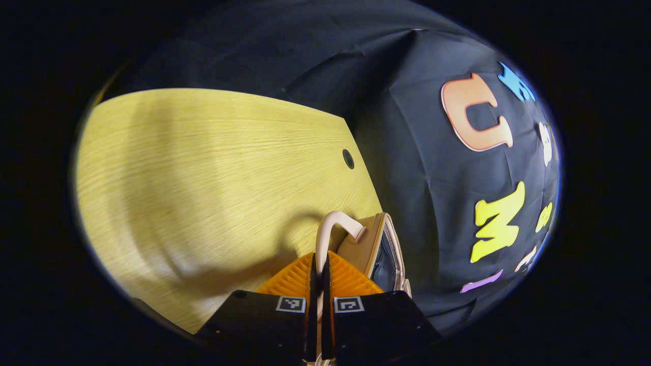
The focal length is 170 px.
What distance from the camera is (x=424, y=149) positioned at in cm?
40.3

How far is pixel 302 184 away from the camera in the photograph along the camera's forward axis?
0.690 feet

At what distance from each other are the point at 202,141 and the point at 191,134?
0.52 inches

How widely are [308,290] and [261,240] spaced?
0.073 meters

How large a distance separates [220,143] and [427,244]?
646 millimetres

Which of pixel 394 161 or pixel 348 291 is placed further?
pixel 394 161

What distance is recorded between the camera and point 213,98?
0.121m

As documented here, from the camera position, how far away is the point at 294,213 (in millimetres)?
181

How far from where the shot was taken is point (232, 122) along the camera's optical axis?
14.0 cm

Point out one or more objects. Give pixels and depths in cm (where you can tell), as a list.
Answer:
- table (204, 168): 10.6 cm
- suitcase (379, 239)

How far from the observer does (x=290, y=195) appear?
186mm

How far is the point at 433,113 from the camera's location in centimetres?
35.6

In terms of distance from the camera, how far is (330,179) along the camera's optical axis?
0.281 m

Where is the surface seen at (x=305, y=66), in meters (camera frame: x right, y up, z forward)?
(-0.062, 0.449, 0.396)

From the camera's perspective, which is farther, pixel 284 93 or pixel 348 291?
pixel 284 93

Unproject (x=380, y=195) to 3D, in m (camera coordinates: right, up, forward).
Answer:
(0.181, -0.037, 0.507)

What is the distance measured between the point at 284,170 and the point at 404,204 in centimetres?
42.8

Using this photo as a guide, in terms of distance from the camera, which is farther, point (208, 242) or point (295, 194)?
point (295, 194)
